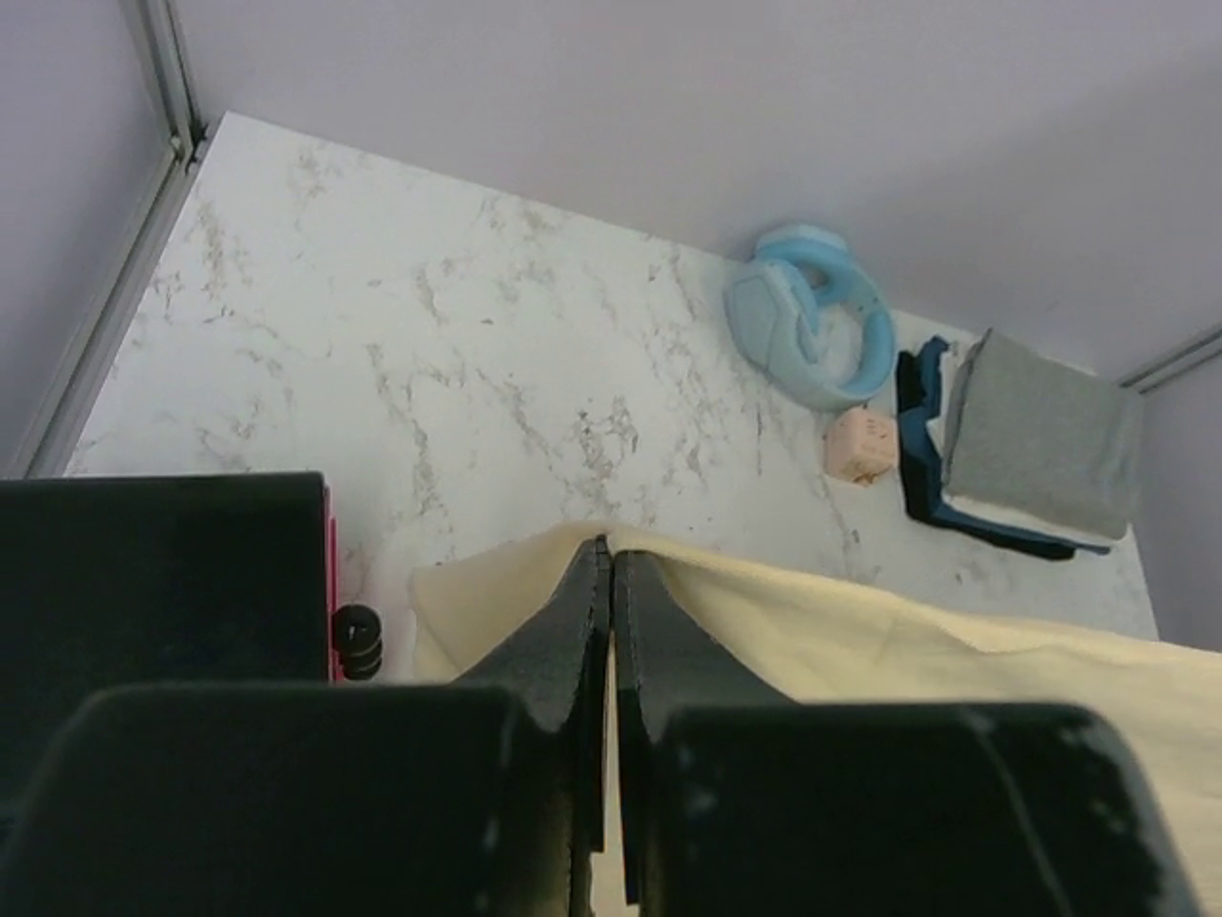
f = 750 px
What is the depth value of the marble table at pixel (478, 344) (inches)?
28.3 in
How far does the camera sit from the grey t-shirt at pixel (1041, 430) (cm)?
77.9 cm
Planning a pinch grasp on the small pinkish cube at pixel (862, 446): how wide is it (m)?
0.074 m
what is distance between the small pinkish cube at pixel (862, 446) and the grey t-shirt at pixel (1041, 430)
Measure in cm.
20.3 cm
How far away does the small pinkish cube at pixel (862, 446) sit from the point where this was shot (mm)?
749 mm
